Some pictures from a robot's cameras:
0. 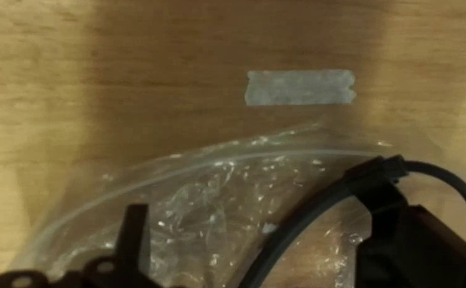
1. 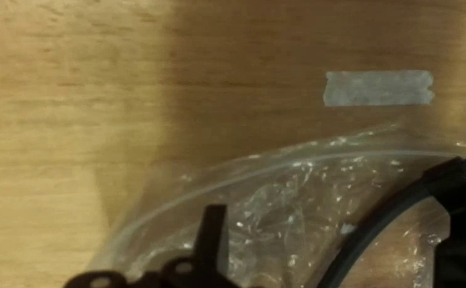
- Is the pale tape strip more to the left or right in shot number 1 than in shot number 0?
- right
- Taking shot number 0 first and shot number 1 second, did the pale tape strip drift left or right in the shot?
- right
